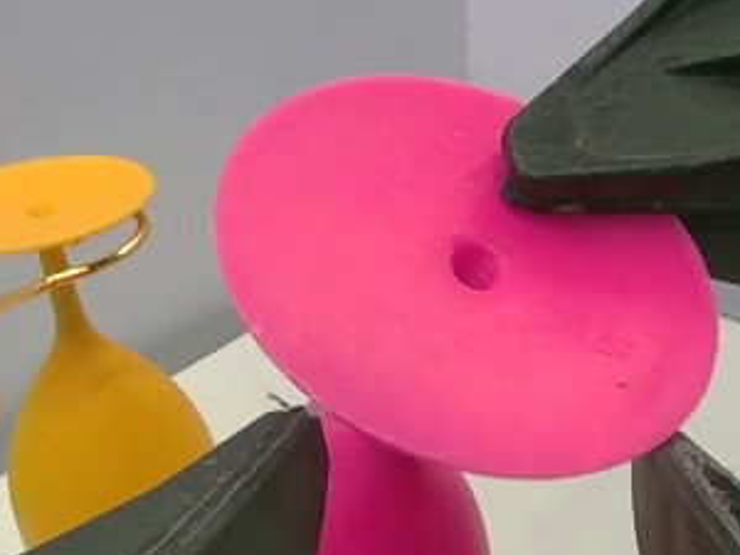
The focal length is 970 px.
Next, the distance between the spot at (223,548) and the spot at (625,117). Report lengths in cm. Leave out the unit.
9.3
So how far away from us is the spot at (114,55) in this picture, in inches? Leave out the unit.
29.7
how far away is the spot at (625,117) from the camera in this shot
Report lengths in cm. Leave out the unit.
15.2
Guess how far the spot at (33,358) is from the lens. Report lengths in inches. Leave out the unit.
30.9
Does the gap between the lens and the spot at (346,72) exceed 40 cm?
Yes
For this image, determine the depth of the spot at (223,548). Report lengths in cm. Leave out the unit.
10.1
